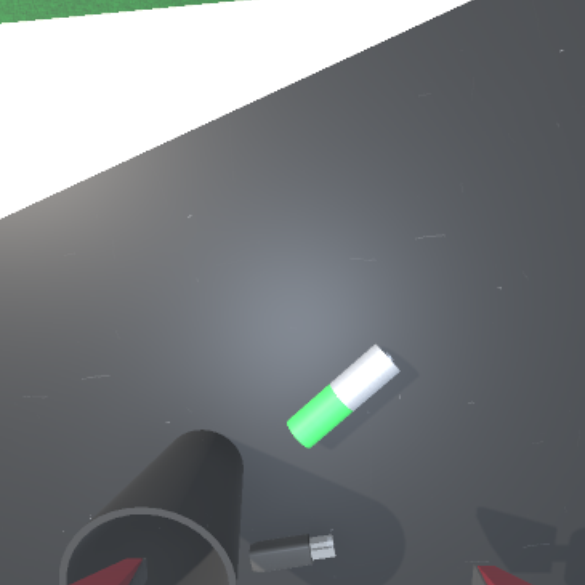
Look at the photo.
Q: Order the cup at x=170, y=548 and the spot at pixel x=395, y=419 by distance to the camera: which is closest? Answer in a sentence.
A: The cup at x=170, y=548 is closest.
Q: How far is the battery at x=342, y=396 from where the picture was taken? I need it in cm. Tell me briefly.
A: Around 24.2cm.
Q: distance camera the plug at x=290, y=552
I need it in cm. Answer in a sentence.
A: The camera is 25.8cm from the plug at x=290, y=552.
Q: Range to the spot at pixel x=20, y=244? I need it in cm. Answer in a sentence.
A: It's about 25.9cm away.
